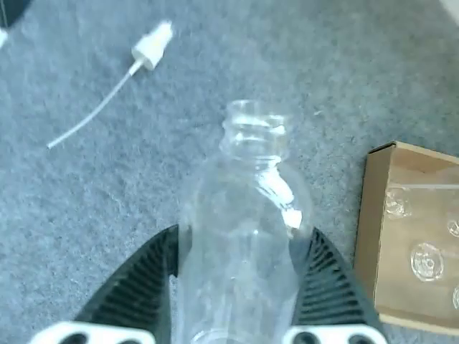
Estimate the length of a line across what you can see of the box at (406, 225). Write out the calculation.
Physical size ~ 15.0 cm
Edges: (406, 144), (406, 326)
Apparent size = 326 - 144 = 182 px
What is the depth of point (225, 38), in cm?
31.5
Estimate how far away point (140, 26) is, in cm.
29.8
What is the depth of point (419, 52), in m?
0.363
